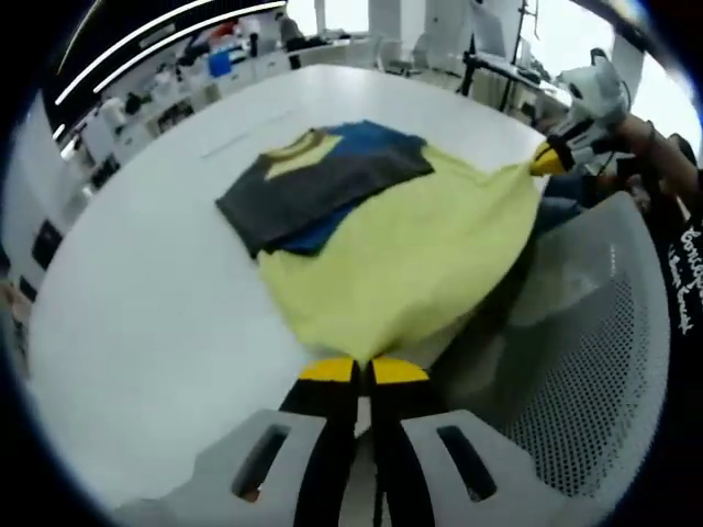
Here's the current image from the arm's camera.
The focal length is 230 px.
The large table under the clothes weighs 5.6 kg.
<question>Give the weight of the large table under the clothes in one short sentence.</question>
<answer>The large table weighs 5.6 kg.</answer>
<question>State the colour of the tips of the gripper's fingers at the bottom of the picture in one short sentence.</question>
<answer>The fingertips are yellow.</answer>
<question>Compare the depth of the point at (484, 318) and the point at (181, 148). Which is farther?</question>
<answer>Probably the point at (181, 148).</answer>
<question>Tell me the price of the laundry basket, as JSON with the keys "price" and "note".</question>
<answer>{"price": null, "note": "The price can't be told from the photo."}</answer>
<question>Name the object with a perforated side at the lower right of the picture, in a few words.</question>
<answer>A grey plastic basket</answer>
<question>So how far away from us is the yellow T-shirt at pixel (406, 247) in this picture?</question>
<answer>I'd say 9.3 inches.</answer>
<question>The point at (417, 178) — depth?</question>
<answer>That's 12.3 inches.</answer>
